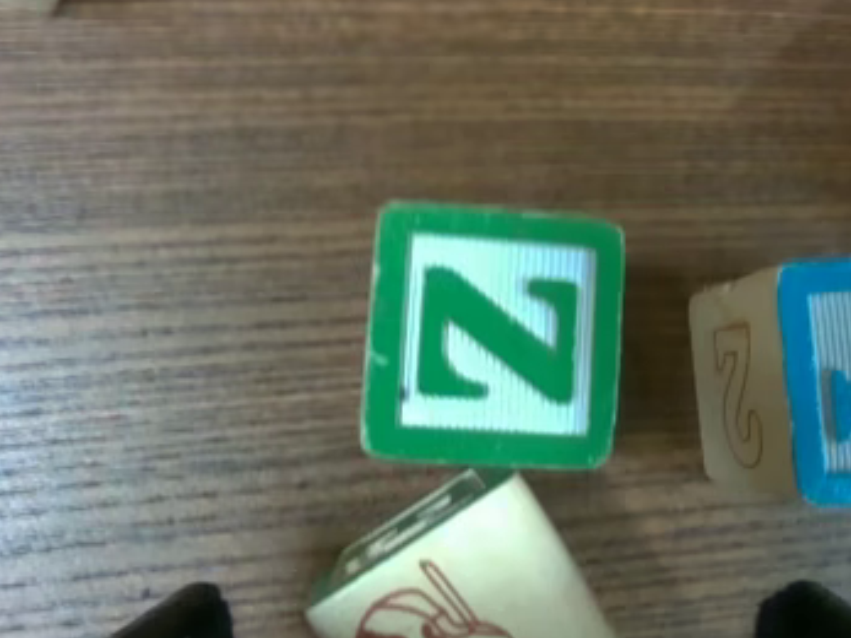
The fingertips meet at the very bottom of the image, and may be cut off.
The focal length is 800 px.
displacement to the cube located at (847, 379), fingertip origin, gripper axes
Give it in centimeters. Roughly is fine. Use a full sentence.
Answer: The move is 4 cm to the right, 2 cm up and 2 cm forward.
